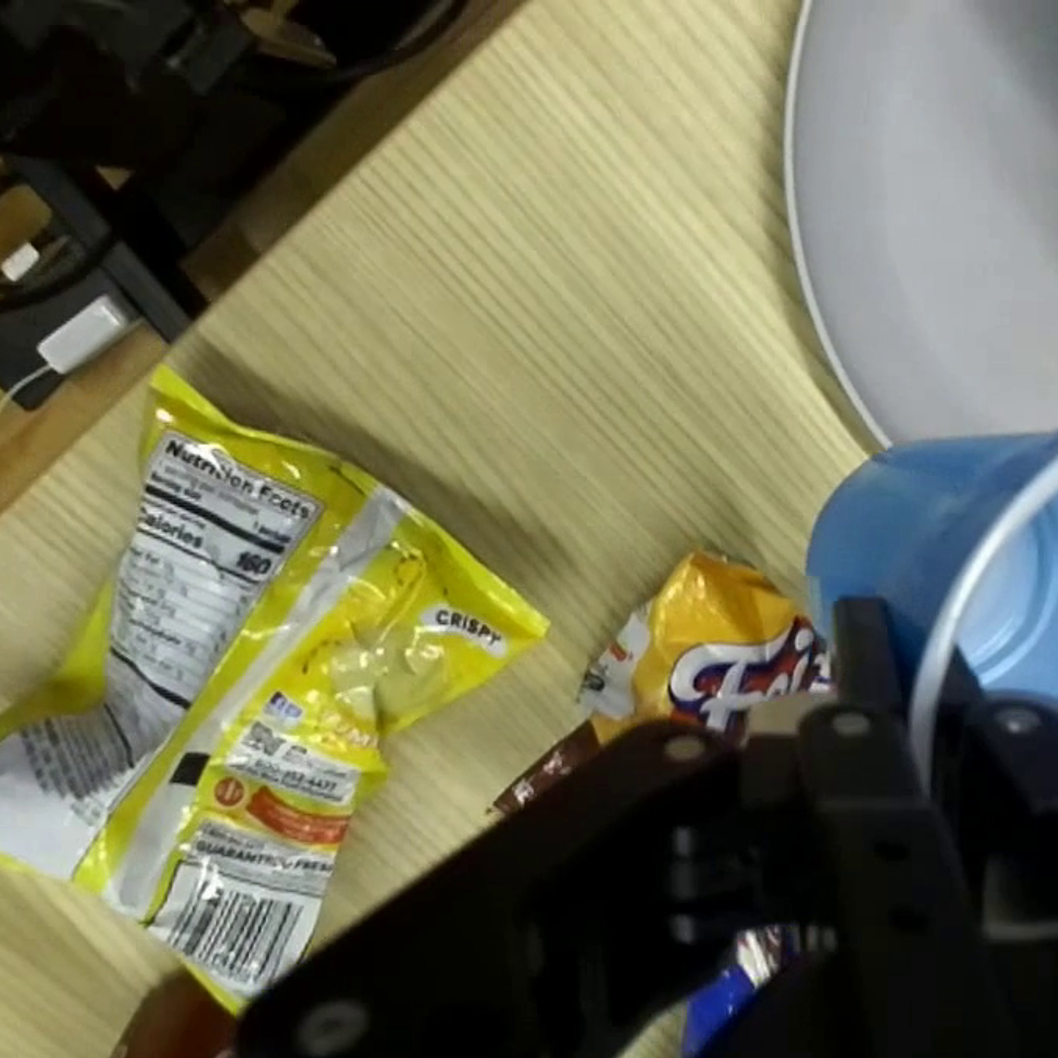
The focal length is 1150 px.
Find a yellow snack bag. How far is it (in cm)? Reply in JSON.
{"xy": [296, 620], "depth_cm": 32.2}
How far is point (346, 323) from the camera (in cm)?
33.8
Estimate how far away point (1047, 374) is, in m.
0.35
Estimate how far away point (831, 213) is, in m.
0.33
